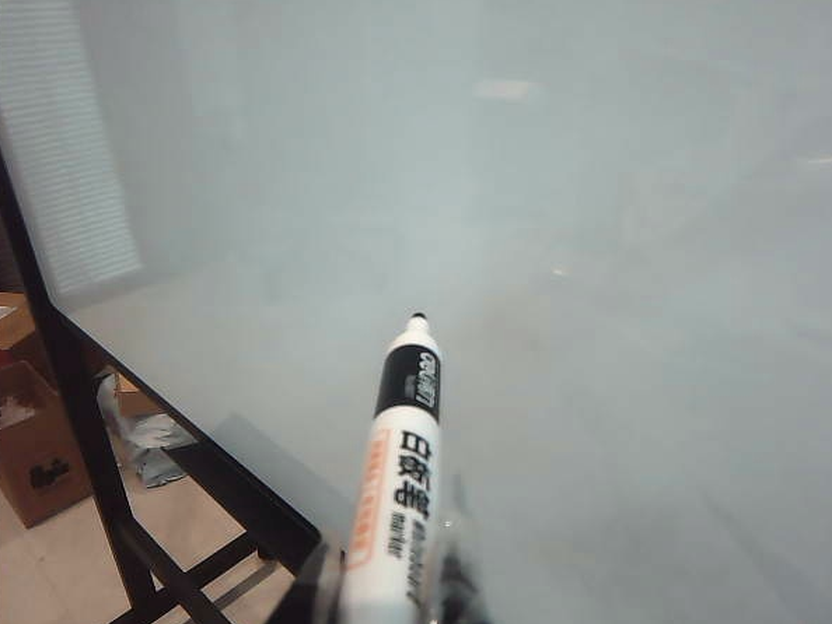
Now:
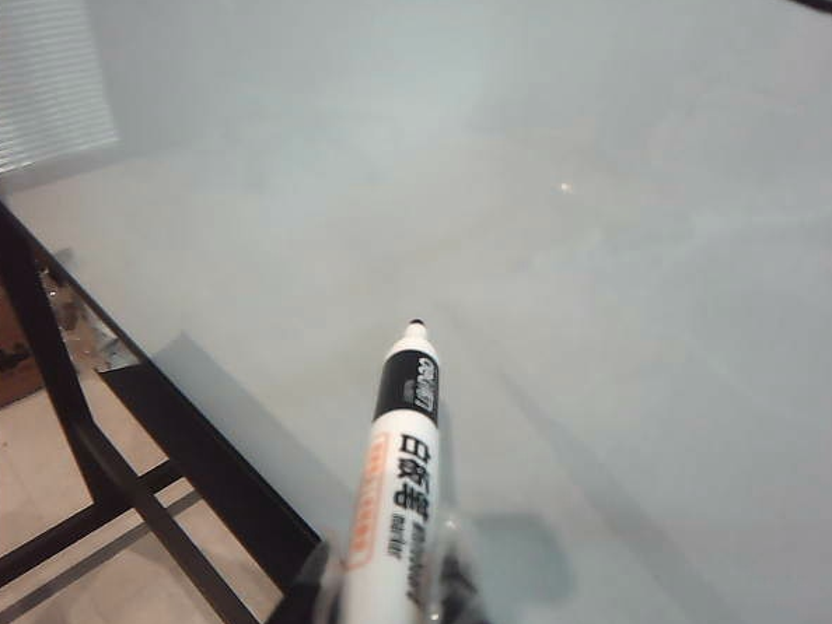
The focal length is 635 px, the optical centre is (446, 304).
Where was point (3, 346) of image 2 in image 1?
[42, 462]
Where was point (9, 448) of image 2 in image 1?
[46, 562]
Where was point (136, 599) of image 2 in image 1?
out of view
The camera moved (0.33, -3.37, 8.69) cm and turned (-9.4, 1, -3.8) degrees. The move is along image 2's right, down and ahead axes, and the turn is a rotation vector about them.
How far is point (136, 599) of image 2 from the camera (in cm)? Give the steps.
In image 1: out of view, so can't triangulate
Depth: about 112.5 cm
